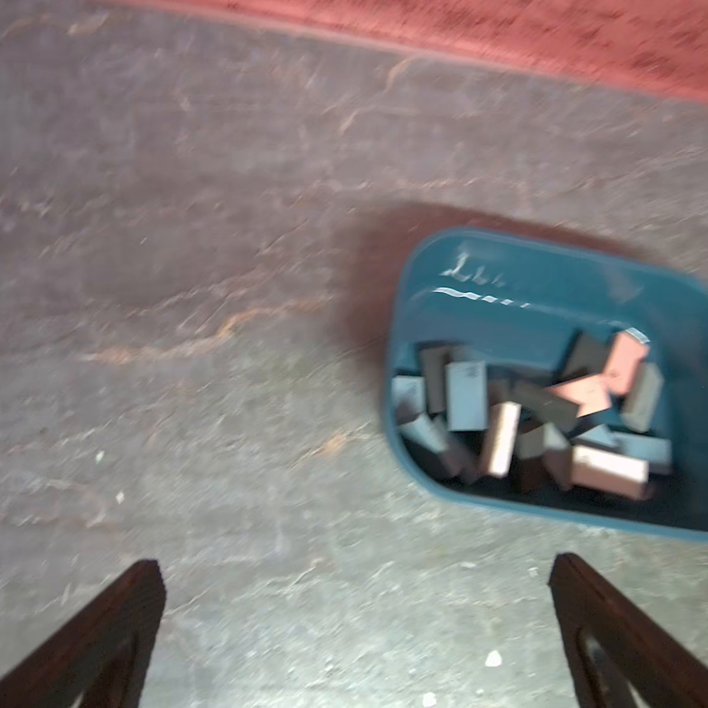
1. would 13 centimetres of forward travel leave the gripper short of the eraser at x=638, y=411
yes
2. Please report the left/right offset of the eraser at x=638, y=411 from the gripper. I need it in centimeters. Spell it out.
right twenty-one centimetres
